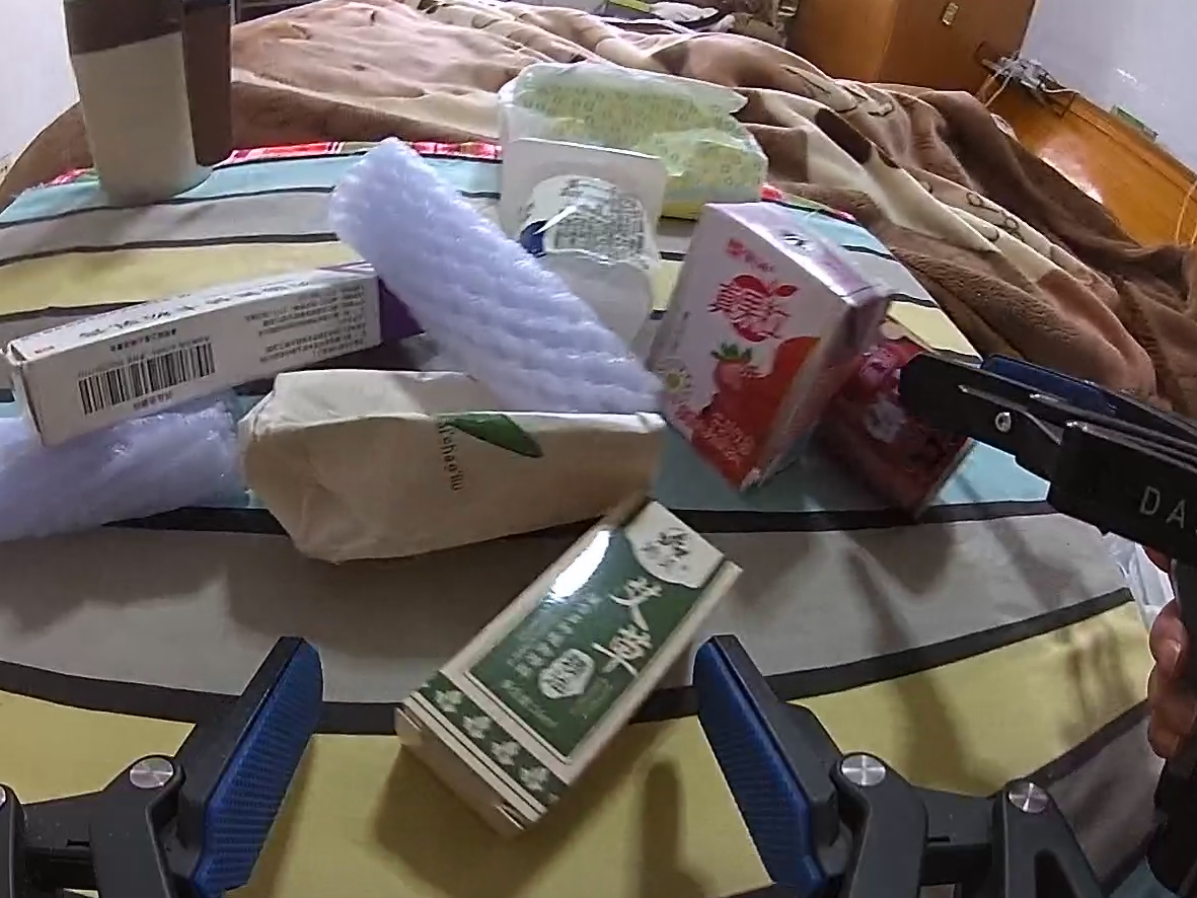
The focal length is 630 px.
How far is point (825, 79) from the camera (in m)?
0.689
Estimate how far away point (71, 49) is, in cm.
19.5
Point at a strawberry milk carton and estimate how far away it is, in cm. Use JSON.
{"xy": [769, 319], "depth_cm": 15.0}
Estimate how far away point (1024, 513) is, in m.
0.194
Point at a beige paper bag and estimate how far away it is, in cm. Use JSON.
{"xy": [364, 461], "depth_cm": 12.3}
